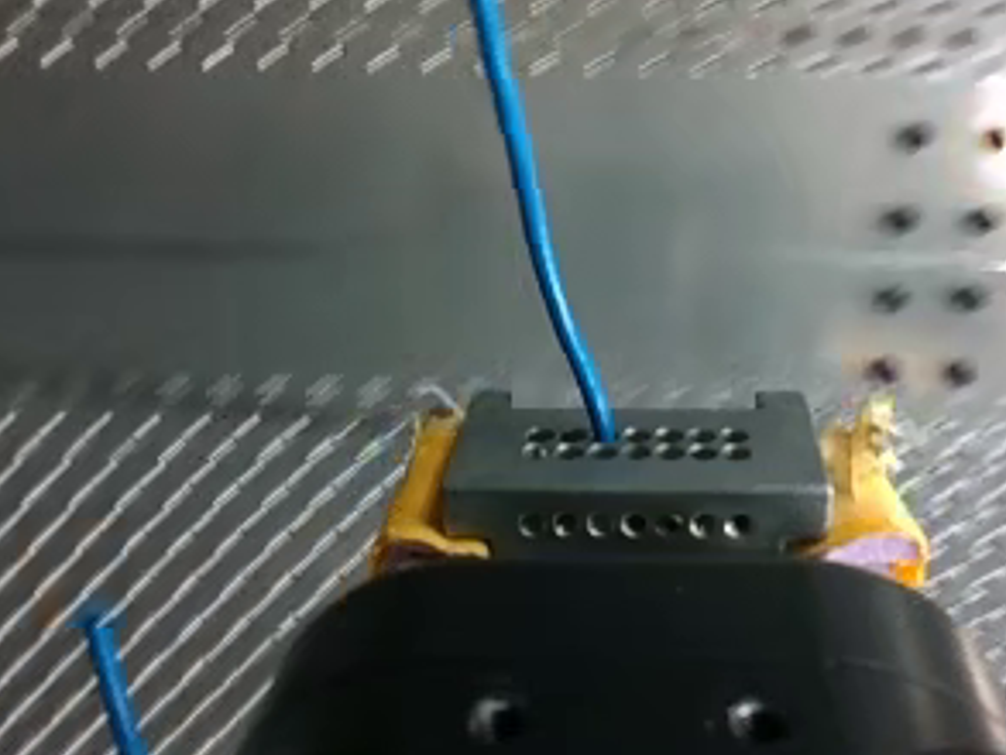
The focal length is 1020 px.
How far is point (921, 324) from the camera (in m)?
0.411
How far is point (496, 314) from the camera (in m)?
0.409
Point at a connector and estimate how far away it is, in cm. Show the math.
Location: (630, 502)
Edges: (444, 475), (825, 475)
Apparent size = 825 - 444 = 381 px
True size: about 4.3 cm
Depth = focal length * true size / apparent size = 1020 * 4.3 / 381 = 11.5 cm
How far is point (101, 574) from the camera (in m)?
0.443
